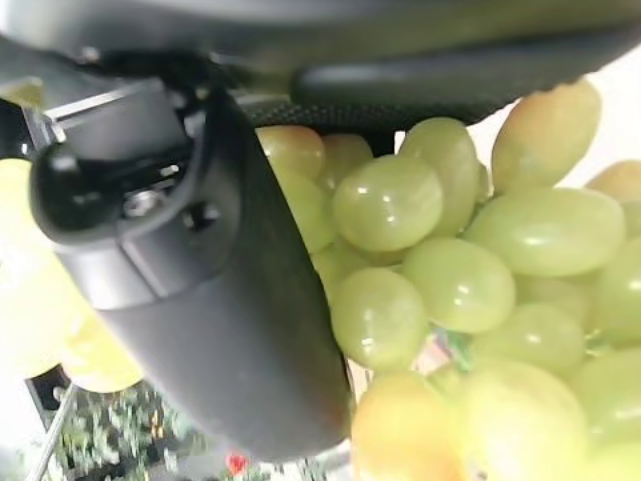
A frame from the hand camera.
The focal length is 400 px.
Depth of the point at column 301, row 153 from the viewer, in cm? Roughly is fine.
About 10 cm from the camera.

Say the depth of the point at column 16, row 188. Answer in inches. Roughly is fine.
It's 4 in away.

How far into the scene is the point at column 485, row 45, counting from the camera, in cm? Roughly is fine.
Maybe 6 cm.

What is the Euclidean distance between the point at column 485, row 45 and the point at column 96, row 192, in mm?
Best guess: 57 mm.

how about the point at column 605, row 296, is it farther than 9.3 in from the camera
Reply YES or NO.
NO.

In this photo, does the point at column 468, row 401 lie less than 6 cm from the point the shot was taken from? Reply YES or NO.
NO.

